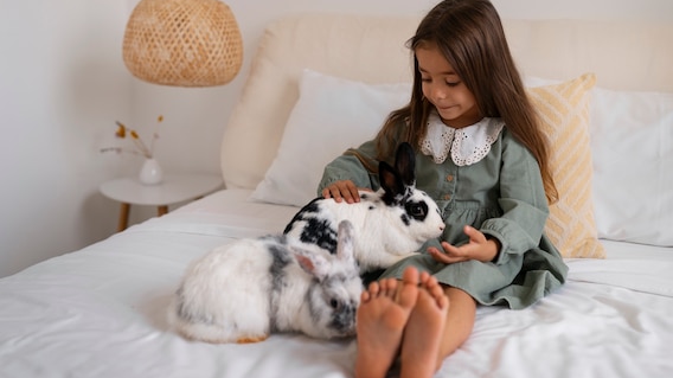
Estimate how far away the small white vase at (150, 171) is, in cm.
214.5
